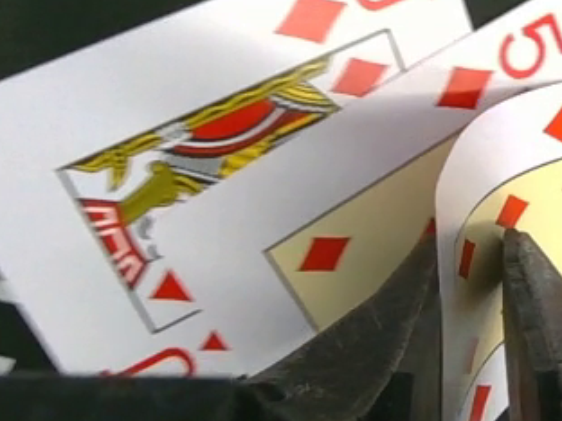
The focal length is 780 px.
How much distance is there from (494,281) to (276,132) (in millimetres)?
50

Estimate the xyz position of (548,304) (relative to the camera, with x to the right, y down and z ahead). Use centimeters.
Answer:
(3.5, 1.3, 10.0)

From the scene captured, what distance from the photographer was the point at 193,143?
0.14 m

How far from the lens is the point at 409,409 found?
78 millimetres

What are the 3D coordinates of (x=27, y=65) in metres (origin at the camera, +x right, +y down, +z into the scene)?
(-0.036, -0.022, 0.127)

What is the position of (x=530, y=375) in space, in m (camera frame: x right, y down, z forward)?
(0.027, 0.018, 0.083)

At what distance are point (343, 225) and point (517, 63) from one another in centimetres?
4.5

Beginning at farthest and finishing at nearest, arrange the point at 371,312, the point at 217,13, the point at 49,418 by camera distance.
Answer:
1. the point at 217,13
2. the point at 371,312
3. the point at 49,418

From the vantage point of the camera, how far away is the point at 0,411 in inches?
1.49

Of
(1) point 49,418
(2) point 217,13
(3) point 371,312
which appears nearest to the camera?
(1) point 49,418

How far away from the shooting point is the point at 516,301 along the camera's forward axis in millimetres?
105

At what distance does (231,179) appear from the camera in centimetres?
13.8

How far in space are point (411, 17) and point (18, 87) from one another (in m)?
0.06

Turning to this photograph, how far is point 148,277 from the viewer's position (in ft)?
0.46

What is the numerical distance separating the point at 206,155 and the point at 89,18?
2.8 cm

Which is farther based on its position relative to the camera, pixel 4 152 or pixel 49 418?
pixel 4 152

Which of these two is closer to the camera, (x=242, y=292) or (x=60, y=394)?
(x=60, y=394)

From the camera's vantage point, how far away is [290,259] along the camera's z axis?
0.474ft

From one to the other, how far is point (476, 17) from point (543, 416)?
0.290 ft

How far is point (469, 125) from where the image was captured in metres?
0.14

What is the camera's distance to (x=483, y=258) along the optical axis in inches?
5.70

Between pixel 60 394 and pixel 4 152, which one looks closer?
pixel 60 394
